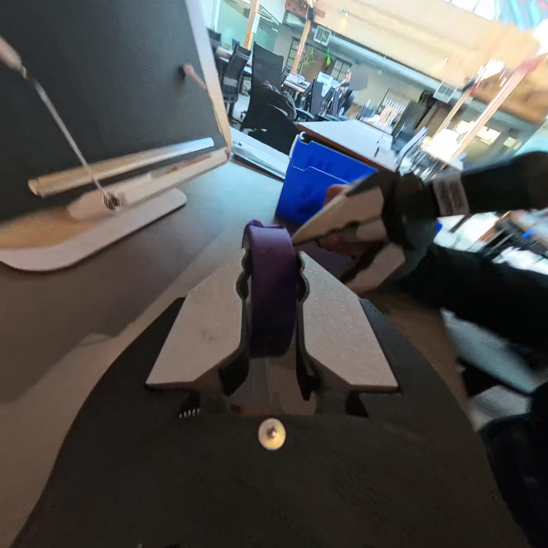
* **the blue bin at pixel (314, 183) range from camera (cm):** 37.4
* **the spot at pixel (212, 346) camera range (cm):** 7.4
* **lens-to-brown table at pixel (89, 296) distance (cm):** 20.1
